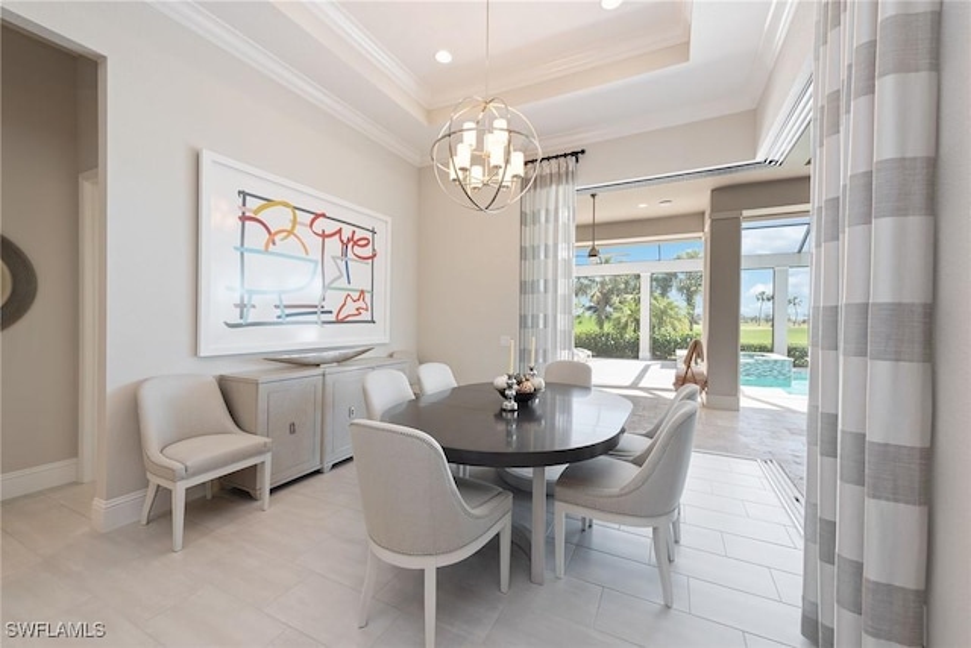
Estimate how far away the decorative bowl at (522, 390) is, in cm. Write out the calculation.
Opposite edges: (493, 383), (544, 388)
Real span ≈ 29.9 cm
Span in the image = √((544 - 493)² + (388 - 383)²) = 51 px
Focal length ≈ 390 px
Depth = focal length × real span / span in the image = 390 × 29.9 / 51 = 228.6 cm
